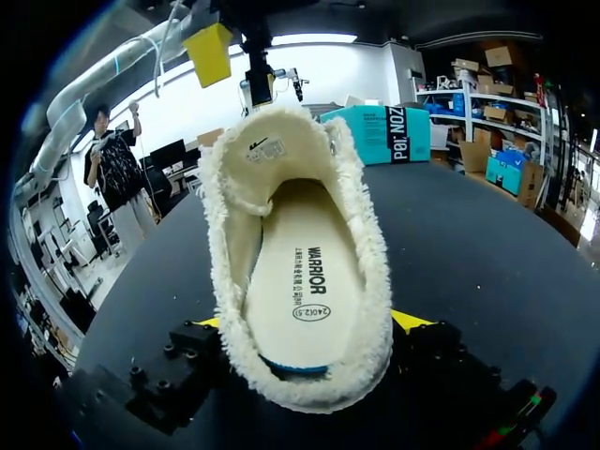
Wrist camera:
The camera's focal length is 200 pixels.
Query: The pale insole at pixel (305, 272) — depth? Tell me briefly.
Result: Depth: 10.8 cm.
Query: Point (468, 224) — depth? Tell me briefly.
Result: Depth: 17.6 cm.
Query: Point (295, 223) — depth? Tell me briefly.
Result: Depth: 14.6 cm.
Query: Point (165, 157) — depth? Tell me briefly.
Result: Depth: 209.6 cm.
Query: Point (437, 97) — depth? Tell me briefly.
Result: Depth: 222.2 cm.
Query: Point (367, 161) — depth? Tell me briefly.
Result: Depth: 41.8 cm.
